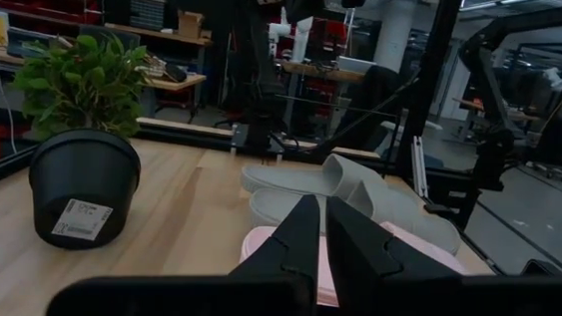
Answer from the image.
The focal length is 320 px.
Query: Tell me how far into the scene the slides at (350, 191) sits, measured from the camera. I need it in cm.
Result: I'd say 42.8 cm.
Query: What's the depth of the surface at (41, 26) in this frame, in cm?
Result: Roughly 425.3 cm.
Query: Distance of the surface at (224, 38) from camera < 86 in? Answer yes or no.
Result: no
